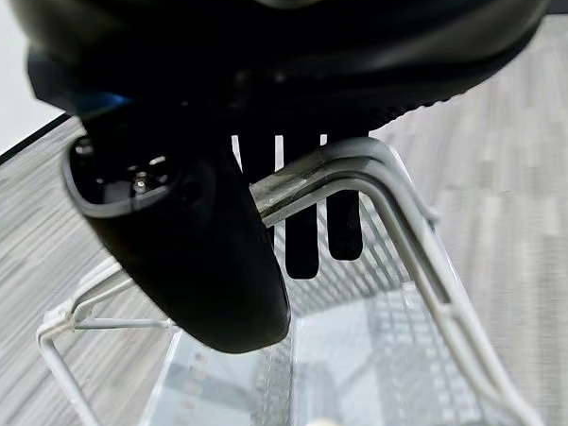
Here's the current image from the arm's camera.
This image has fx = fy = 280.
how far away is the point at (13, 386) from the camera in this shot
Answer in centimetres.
73.4 centimetres
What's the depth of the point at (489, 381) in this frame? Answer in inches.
4.0 inches
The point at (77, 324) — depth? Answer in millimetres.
194 millimetres
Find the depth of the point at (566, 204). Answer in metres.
0.734 metres
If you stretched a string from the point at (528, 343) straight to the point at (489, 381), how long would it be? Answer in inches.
24.1 inches
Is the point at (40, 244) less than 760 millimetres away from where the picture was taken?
nope
